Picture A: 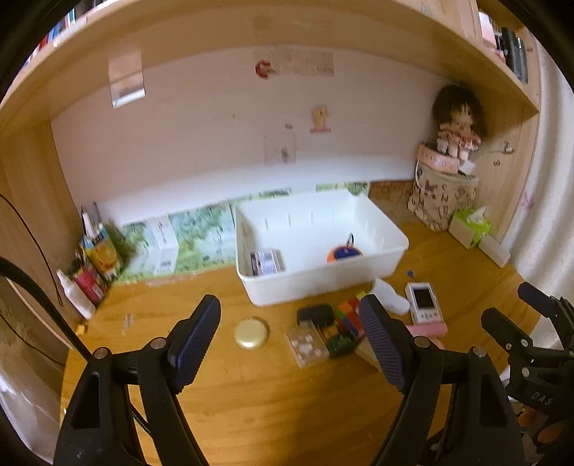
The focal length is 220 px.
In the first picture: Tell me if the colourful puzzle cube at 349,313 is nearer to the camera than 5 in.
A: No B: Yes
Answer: A
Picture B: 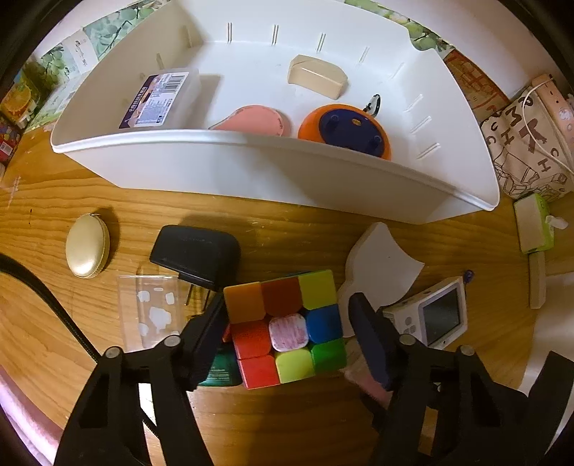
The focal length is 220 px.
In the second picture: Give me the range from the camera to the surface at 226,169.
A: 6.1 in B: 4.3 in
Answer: B
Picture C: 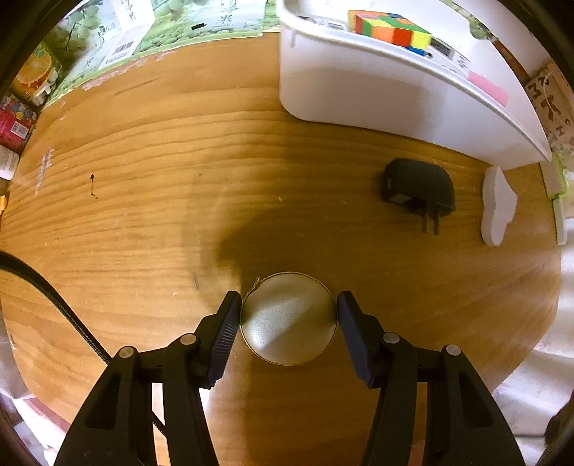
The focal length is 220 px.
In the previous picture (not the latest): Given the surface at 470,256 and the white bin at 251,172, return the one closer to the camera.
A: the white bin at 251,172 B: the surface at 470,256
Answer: A
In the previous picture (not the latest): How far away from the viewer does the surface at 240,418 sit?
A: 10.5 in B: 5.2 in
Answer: B
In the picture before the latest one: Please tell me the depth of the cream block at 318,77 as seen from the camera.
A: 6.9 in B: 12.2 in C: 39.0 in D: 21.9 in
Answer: A
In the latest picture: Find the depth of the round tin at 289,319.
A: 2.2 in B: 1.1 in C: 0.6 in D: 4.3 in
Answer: D
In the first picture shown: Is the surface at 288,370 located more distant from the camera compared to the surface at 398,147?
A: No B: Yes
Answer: A
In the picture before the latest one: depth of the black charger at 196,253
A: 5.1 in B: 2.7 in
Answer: A
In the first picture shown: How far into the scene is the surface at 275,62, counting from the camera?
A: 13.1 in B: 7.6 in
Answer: A
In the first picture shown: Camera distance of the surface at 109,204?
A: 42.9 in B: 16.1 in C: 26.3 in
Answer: B
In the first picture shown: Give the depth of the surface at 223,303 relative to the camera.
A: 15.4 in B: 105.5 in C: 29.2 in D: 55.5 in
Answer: A
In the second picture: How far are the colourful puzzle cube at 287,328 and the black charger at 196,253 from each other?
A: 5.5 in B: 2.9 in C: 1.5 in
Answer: B
